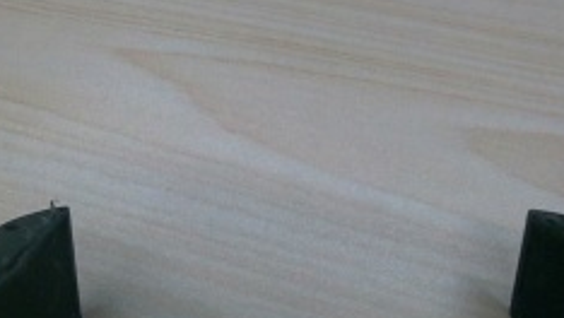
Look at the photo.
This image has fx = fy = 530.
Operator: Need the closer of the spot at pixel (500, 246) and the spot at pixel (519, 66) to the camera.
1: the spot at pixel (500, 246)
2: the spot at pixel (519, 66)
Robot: 1
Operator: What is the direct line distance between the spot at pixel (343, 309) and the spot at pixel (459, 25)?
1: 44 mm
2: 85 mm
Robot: 2
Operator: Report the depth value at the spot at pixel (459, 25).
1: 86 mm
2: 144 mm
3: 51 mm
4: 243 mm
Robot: 2
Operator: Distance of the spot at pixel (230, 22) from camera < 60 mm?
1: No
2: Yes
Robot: 1
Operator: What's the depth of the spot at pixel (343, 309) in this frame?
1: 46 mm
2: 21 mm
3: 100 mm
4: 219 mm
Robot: 3
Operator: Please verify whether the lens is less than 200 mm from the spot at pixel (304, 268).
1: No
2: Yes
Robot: 2
